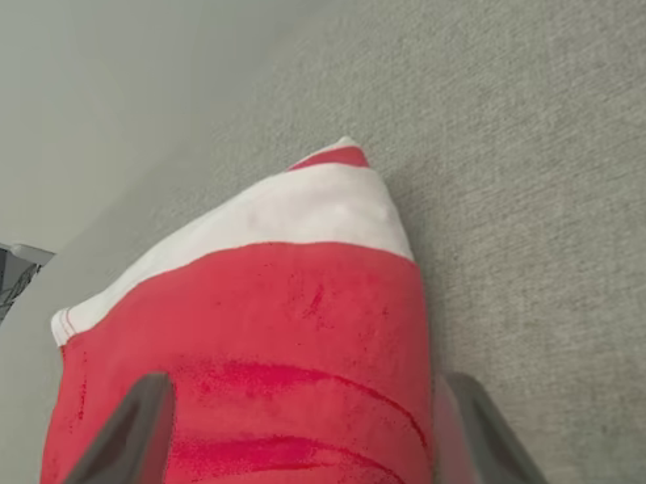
Camera distance of the spot at pixel (113,20)? Report lengths in centimeters. Return JSON.

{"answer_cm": 70.8}

Need depth of the spot at pixel (294,365) from the camera. Report lengths in centimeters. Return JSON.

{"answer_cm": 15.5}

Please report the distance between the lens and the spot at pixel (590,310). Report lengths in centimeters. Return JSON.

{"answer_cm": 15.1}

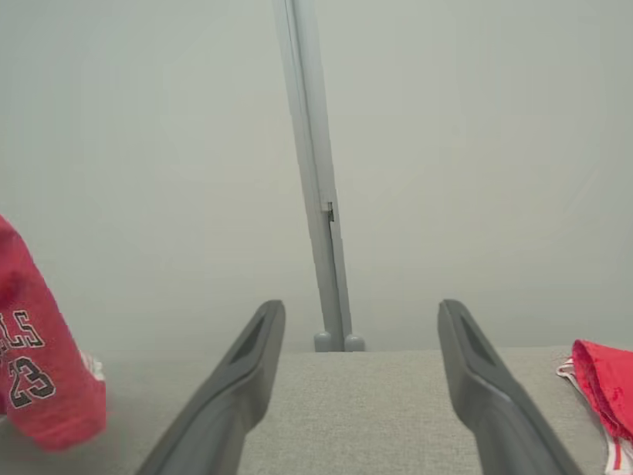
Camera distance of the spot at pixel (86,109)? Report lengths in centimeters. Return JSON.

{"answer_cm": 77.0}

Need depth of the metal post at (314,199) from the camera. Report lengths in centimeters. Return JSON.

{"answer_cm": 71.7}

Please report the distance between the lens and the spot at pixel (5,177). Report lengths in centimeters. Return JSON.

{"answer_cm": 84.6}

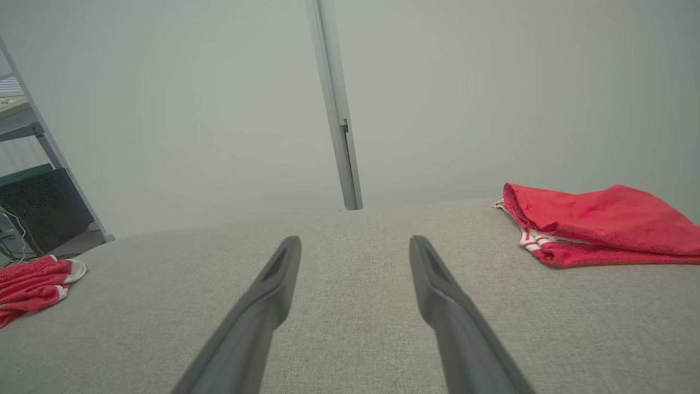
Camera distance of the spot at pixel (48,197)? Report lengths in centimeters. Return JSON.

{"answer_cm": 162.1}

Need depth of the spot at pixel (585,332) from the camera. Report lengths in centimeters. Return JSON.

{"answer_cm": 20.6}

Please report the distance between the lens and the spot at pixel (441,122). Report lengths in centimeters. Return JSON.

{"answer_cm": 69.4}

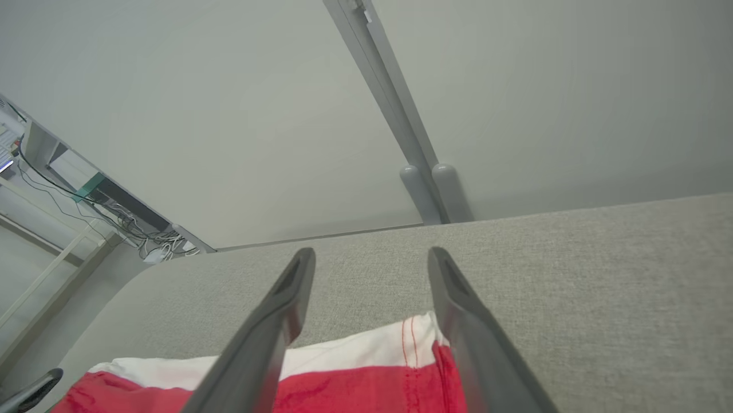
Camera distance of the grey vertical rail at (395,104)? Report lengths in centimeters. Return JSON.

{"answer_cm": 44.9}

Need depth of the spot at pixel (555,345) from the camera. Report lengths in centimeters. Return JSON.

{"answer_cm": 13.5}

Please report the distance between the lens and the spot at pixel (318,288). Report lengths in centimeters. Return JSON.

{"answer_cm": 24.9}

